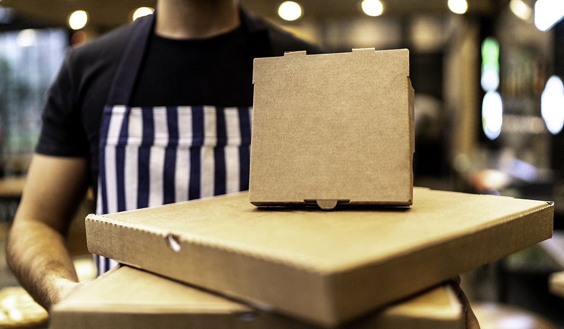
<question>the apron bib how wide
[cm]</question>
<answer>about 24 centimeters</answer>
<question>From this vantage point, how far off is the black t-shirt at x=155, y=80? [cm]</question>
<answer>about 123 centimeters</answer>
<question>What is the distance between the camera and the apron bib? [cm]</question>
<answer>about 119 centimeters</answer>
